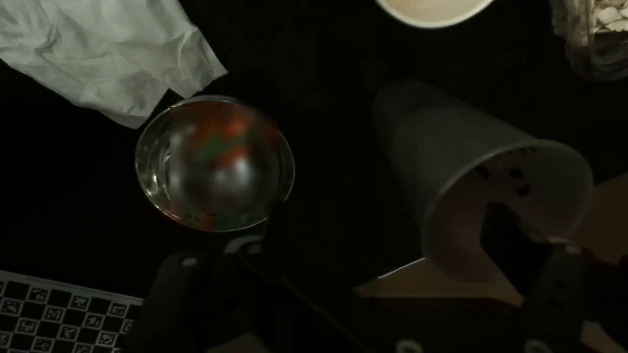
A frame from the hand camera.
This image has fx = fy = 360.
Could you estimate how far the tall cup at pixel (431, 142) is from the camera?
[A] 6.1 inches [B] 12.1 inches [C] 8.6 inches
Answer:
[C] 8.6 inches
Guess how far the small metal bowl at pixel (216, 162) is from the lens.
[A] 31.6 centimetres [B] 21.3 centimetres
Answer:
[A] 31.6 centimetres
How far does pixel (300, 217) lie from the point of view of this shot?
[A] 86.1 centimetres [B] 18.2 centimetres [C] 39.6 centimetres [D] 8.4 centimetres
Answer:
[C] 39.6 centimetres
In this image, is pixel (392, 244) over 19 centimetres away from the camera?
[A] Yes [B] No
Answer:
[A] Yes
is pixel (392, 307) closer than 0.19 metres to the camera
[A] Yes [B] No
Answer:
[A] Yes
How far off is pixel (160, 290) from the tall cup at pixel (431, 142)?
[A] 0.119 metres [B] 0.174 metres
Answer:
[B] 0.174 metres
